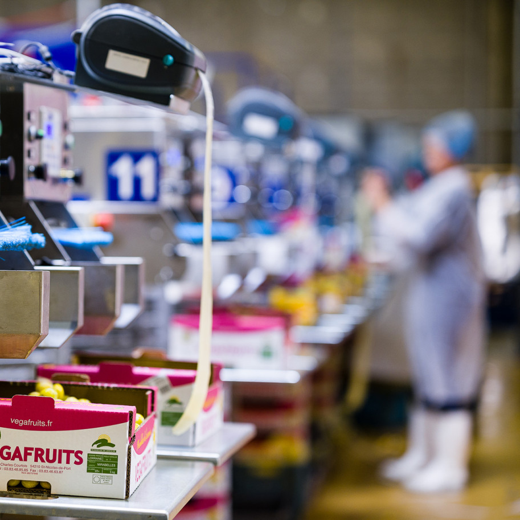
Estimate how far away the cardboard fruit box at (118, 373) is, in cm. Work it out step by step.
Edge pixels: (36, 375), (220, 379)
True size: about 31.0 cm
Size in the image = sqrt((220 - 36)^2 + (379 - 375)^2) = 184 px
Focal length: about 2150 px
Depth = focal length * true size / size in the image = 2150 * 31.0 / 184 = 362.2 cm
